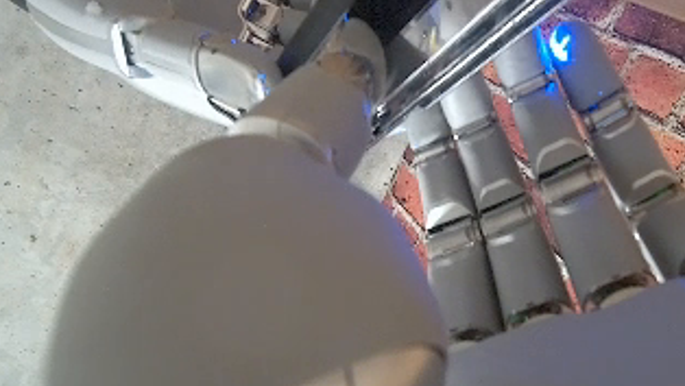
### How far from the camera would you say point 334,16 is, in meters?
Roughly 0.139 m from the viewpoint.

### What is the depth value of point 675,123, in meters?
0.510 m.

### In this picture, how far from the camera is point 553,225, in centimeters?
I'd estimate 11.4 cm.

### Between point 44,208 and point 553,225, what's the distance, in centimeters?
90.5 cm

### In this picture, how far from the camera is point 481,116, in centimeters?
Approximately 14.1 cm.

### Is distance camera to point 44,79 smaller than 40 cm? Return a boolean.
false

